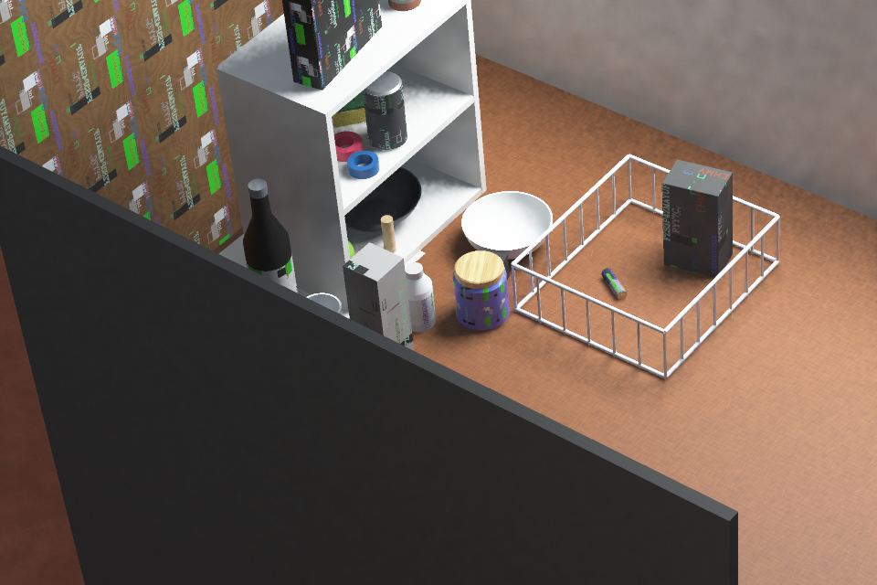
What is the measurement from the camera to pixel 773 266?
433.0cm

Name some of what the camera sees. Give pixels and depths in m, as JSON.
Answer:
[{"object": "can", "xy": [385, 112], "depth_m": 4.247}]

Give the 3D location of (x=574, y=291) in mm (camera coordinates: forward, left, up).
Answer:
(4173, -219, 2)

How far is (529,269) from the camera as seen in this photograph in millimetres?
4384

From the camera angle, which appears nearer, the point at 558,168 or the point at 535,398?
the point at 535,398

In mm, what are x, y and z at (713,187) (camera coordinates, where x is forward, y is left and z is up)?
(4228, -450, 171)

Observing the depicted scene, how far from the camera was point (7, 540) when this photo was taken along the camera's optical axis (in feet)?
16.397

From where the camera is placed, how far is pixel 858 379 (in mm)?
4123

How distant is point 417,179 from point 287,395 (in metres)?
0.841

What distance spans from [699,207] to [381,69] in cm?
57.4

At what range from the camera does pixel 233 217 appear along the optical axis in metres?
5.061

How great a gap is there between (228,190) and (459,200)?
672 millimetres

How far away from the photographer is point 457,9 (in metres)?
4.256

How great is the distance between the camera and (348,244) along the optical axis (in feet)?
14.351

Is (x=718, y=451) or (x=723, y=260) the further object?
(x=723, y=260)

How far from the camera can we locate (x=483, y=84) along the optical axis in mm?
4781

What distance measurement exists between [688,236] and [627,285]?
0.134m

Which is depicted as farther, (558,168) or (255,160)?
(558,168)
